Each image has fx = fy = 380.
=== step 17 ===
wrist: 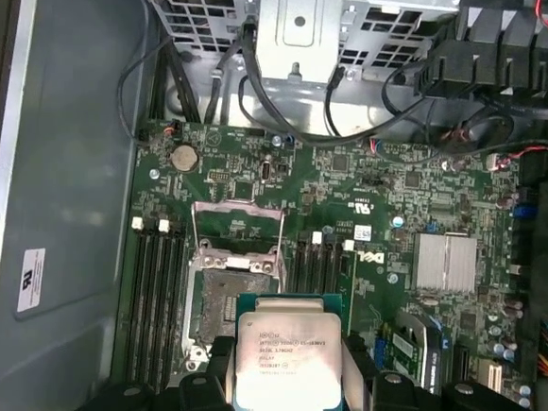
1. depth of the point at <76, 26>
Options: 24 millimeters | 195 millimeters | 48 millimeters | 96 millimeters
195 millimeters
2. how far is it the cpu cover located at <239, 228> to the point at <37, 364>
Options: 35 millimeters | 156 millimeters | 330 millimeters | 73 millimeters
156 millimeters
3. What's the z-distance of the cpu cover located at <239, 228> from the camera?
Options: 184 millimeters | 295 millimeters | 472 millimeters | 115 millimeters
295 millimeters
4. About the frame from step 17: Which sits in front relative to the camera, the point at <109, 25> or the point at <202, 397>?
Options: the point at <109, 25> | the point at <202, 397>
the point at <202, 397>
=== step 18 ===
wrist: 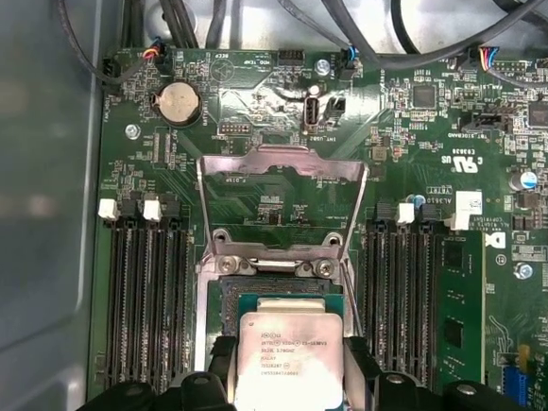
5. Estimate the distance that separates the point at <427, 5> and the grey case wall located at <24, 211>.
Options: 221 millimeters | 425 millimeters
221 millimeters
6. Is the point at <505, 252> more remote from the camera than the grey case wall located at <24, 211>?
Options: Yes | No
Yes
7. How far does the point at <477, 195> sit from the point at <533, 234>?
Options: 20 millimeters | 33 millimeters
33 millimeters
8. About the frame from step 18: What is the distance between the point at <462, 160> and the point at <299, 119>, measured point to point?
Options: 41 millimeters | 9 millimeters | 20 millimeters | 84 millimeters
84 millimeters
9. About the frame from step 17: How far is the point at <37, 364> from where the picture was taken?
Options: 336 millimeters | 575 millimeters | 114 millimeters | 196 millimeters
196 millimeters
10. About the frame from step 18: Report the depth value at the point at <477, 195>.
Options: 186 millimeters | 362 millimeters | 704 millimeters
186 millimeters
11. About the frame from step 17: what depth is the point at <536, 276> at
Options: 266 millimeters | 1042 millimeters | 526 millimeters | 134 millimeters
266 millimeters
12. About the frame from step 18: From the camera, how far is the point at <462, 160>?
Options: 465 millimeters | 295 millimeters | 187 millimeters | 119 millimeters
187 millimeters
